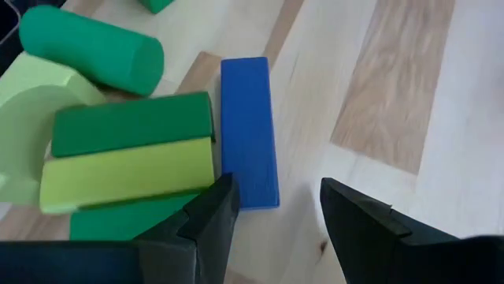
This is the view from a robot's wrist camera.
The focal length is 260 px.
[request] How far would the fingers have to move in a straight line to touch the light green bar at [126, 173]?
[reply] 2.5 inches
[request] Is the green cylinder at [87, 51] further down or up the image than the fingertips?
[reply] up
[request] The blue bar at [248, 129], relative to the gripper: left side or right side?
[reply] left
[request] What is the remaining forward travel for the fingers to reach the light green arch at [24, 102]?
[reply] 0.5 inches
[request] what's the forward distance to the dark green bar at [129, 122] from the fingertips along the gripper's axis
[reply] 0.4 inches
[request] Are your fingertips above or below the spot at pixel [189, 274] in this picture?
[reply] above
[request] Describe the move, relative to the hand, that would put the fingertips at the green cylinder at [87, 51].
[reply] left by 3.3 inches, up by 2.1 inches, forward by 0.8 inches
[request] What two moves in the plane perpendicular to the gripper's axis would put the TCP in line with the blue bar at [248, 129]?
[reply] left by 0.5 inches, up by 0.8 inches
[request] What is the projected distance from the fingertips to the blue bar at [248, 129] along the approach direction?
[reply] 0.6 inches
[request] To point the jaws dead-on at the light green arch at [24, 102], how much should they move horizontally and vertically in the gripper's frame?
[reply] left by 4.4 inches, up by 1.3 inches
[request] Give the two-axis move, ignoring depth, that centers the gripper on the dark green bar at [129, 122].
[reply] left by 2.6 inches, up by 1.0 inches
